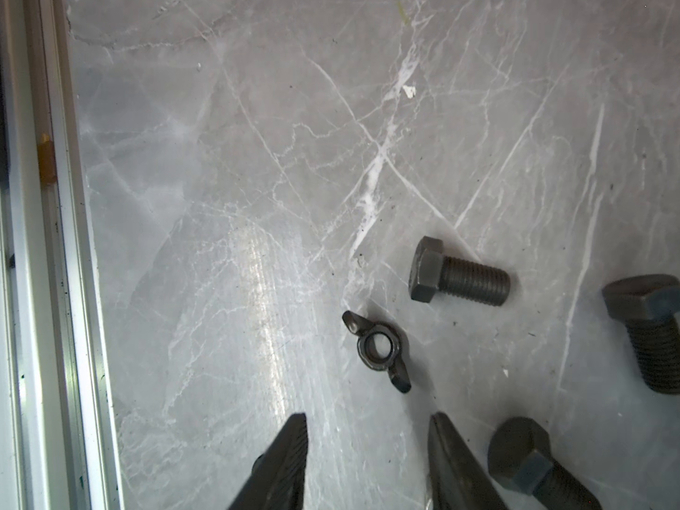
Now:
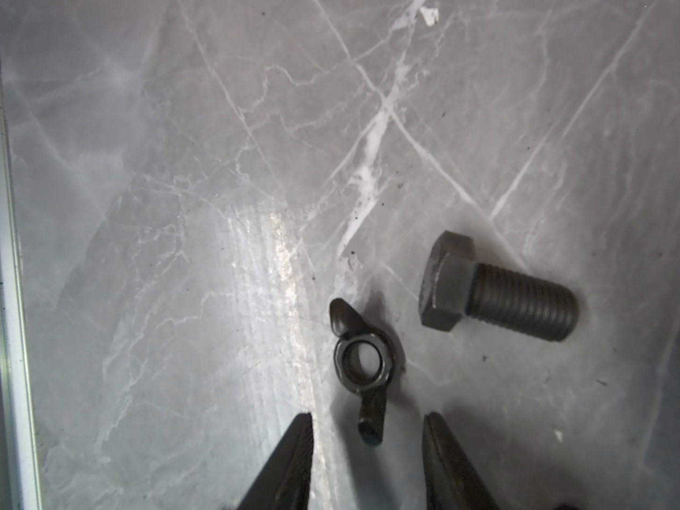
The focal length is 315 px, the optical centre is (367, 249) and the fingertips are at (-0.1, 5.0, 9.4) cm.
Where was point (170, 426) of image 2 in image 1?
[224, 390]
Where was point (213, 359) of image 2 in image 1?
[258, 337]
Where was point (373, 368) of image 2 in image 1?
[386, 351]
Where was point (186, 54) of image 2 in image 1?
[232, 114]
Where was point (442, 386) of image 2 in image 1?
[427, 345]
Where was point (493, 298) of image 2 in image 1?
[456, 278]
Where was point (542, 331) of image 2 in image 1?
[489, 299]
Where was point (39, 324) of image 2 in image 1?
[114, 319]
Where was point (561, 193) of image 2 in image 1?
[500, 210]
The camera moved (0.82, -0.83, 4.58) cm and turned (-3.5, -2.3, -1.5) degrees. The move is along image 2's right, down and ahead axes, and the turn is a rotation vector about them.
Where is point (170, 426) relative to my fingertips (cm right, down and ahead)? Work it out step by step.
Match in image 1: (224, 390)
Lens distortion: small
With the camera's turn undone = (224, 390) rotated by (3.5, 2.3, 1.5) degrees = (239, 362)
Parallax in x = 239 − 170 = 69 px
Pixels from centre = 239 − 367 = -128 px
Depth = (focal length × move right − pixels from centre × move ahead) ÷ parallax = (315 × 0.82 − (-128) × 4.58) ÷ 69 = (258.3 − (-586.24)) ÷ 69 = 844.54 ÷ 69 = 12.2 cm
Right of the camera ≈ -7.6 cm
Down from the camera ≈ 6.4 cm
Offset = (right, down, depth) − fingertips = (-7.6, 6.4, 12.2) − (-0.1, 5.0, 9.4) = (-7.5, 1.4, 2.8) cm
Between the fingers? no
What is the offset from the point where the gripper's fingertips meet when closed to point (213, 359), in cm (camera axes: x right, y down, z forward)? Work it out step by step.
Match in image 1: (258, 337)
Lens distortion: small
With the camera's turn undone = (258, 337) rotated by (3.5, 2.3, 1.5) degrees = (272, 313)
Parallax in x = 272 − 213 = 59 px
Pixels from centre = 272 − 367 = -95 px
Depth = (focal length × move right − pixels from centre × move ahead) ÷ parallax = (315 × 0.82 − (-95) × 4.58) ÷ 59 = (258.3 − (-435.1)) ÷ 59 = 693.4 ÷ 59 = 11.8 cm
Right of the camera ≈ -5.7 cm
Down from the camera ≈ 3.8 cm
Offset = (right, down, depth) − fingertips = (-5.7, 3.8, 11.8) − (-0.1, 5.0, 9.4) = (-5.6, -1.2, 2.4) cm
Between the fingers? no
